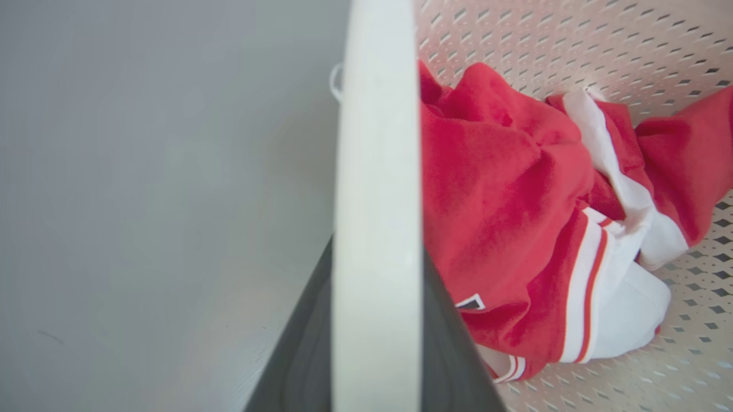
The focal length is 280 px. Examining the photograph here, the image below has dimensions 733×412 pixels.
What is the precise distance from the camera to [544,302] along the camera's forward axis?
0.449ft

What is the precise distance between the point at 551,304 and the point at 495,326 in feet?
0.109

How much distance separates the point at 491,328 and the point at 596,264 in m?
0.062

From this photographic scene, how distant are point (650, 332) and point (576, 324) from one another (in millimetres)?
84

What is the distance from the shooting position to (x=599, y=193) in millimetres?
150

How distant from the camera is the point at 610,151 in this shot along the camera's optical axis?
0.153 m

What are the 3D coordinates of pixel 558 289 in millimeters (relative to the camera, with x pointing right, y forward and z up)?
(95, 134, -46)

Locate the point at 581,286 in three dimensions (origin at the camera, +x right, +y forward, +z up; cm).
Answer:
(10.7, 13.4, -4.4)

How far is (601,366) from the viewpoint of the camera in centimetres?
17.0

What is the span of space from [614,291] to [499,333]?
0.236ft

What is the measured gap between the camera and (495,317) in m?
0.130

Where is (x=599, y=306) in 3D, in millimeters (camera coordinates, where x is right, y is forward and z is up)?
(122, 140, -57)

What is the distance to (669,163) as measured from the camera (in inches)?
6.08

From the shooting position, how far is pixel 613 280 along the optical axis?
139mm

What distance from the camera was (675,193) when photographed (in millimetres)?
156

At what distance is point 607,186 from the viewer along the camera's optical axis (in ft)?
0.500
